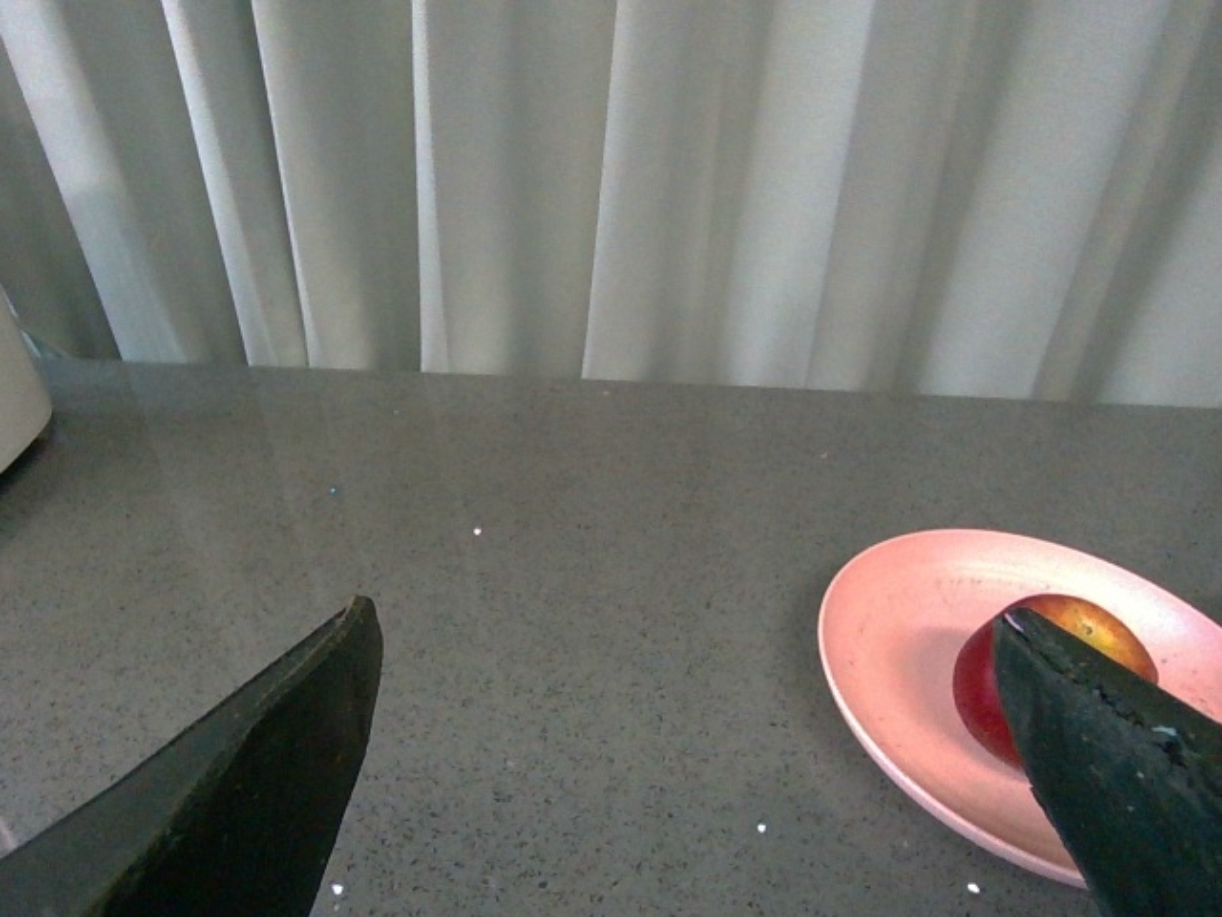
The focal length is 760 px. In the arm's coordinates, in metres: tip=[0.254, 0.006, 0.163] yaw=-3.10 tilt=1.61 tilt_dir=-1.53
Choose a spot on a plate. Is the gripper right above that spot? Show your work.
Plate: pixel (905, 602)
Going straight down, the gripper lands: below the image
Error right in the image ≈ 0.177 m
Error up in the image ≈ 0.288 m
Image right, in the arm's axes = (cos(yaw), sin(yaw)) = (cos(-3.10), sin(-3.10)) = (-0.999, -0.042)
Image up, in the arm's axes = (-sin(yaw), cos(yaw)) = (0.042, -0.999)
Move = error right · image right + error up · image up = 0.177 · (-0.999, -0.042) + 0.288 · (0.042, -0.999) = (-0.165, -0.295) m
Goal = tip + move = (0.254, 0.006) + (-0.165, -0.295) = (0.089, -0.289) m
Length of the move = √((-0.165)² + (-0.295)²) = 0.338 m
Lined up (within 0.02 m)? 0.338 ≥ 0.02, so no
